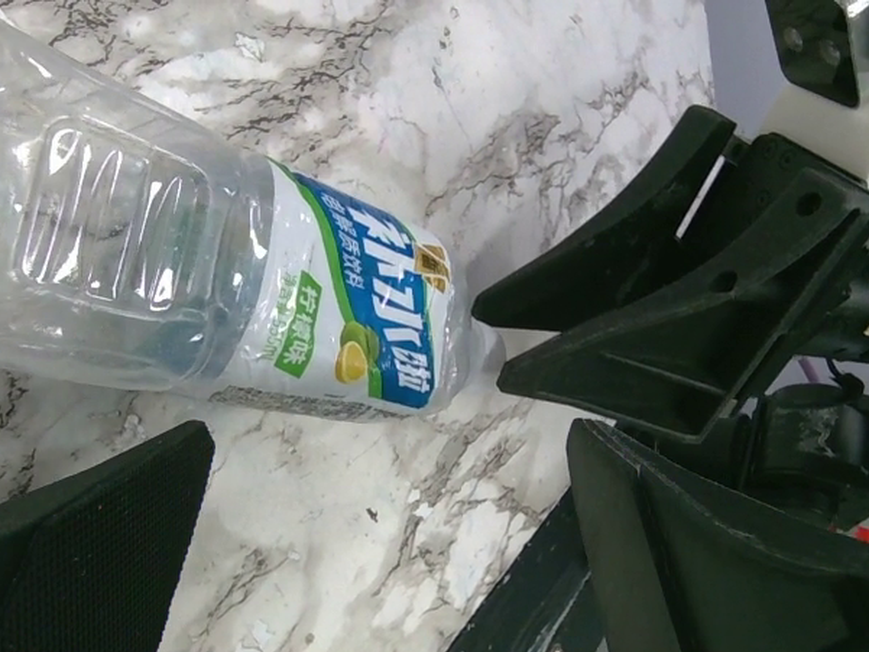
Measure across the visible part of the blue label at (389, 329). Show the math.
True span ≈ 6.4 cm
Opposite edges: (351, 197), (413, 408)
Span in the image = √((413 − 351)² + (408 − 197)²) = 220 px
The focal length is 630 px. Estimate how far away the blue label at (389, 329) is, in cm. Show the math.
Distance = focal length × true span ÷ span in the image = 630 × 6.4 ÷ 220 = 18.3 cm
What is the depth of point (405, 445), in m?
0.278
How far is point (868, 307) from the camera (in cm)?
23.4
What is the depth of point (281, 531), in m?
0.230
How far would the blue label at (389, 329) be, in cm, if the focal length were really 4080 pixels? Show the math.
Distance = focal length × true span ÷ span in the image = 4080 × 6.4 ÷ 220 = 118.7 cm
